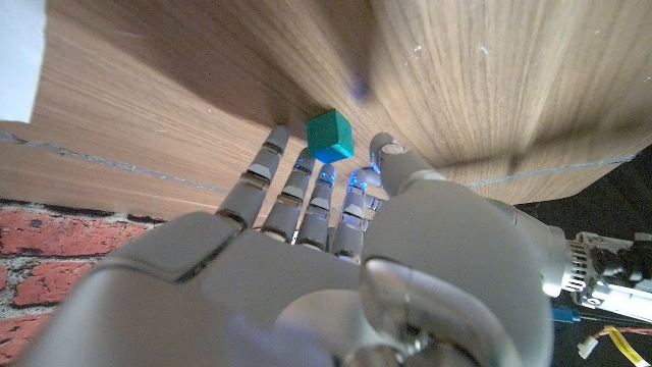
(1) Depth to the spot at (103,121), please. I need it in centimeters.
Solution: Approximately 16.5 centimeters.
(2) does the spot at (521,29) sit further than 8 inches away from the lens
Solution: No.
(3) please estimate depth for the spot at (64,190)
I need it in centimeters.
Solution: Approximately 30.3 centimeters.
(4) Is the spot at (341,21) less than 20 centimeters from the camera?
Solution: Yes.
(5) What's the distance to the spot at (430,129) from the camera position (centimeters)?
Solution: Approximately 19.3 centimeters.
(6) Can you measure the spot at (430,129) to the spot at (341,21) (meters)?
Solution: Approximately 0.123 meters.
